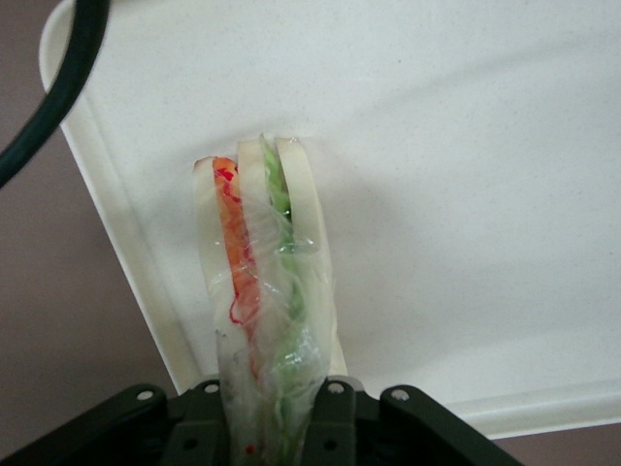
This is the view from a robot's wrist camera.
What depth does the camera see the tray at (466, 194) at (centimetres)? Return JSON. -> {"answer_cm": 18.2}
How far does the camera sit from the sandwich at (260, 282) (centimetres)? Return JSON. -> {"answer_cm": 12.5}
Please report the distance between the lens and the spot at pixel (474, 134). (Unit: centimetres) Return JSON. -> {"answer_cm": 17.3}
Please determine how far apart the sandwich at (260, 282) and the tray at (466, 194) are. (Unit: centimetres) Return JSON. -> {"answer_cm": 11.4}
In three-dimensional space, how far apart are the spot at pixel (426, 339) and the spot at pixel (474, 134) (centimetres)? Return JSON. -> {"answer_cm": 11.0}
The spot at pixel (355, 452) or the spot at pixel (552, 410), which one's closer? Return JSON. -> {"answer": "spot at pixel (355, 452)"}
